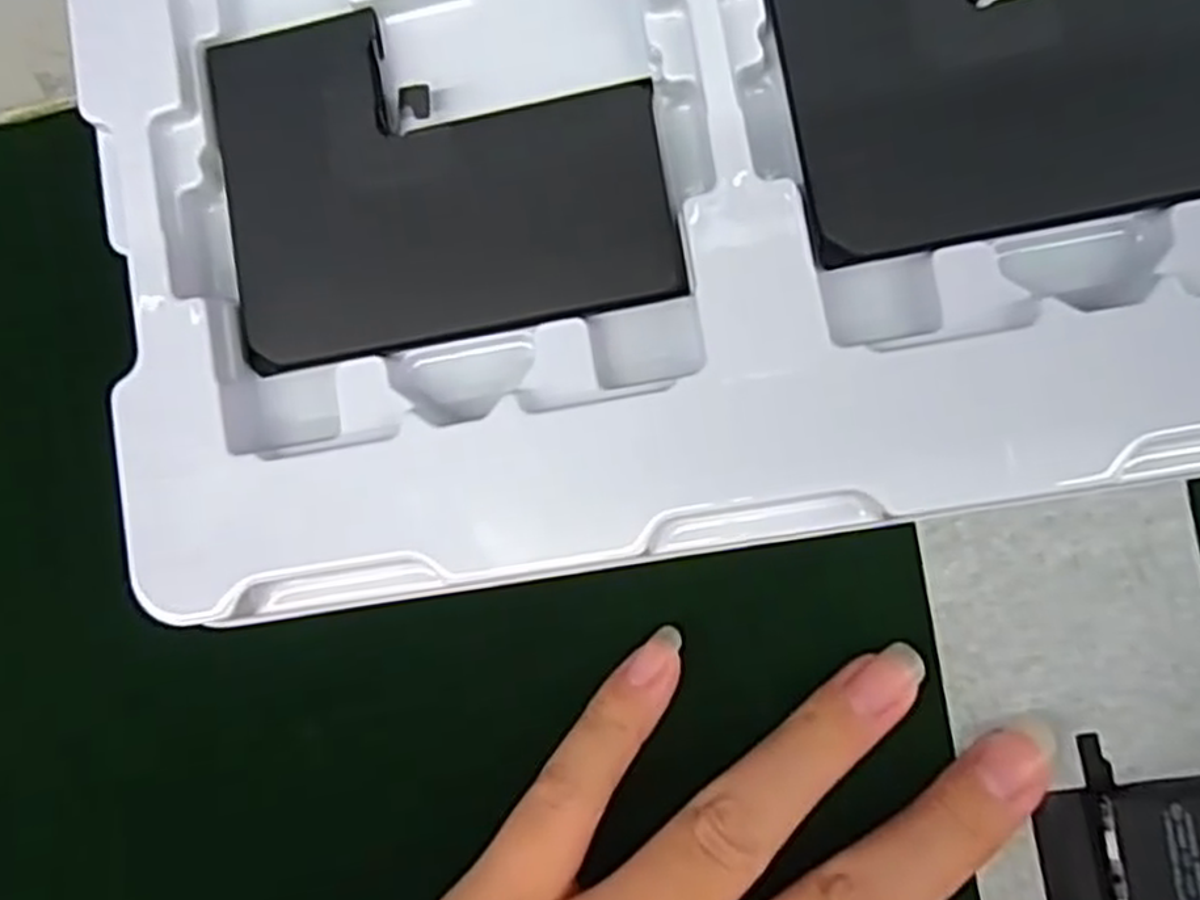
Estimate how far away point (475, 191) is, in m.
0.158
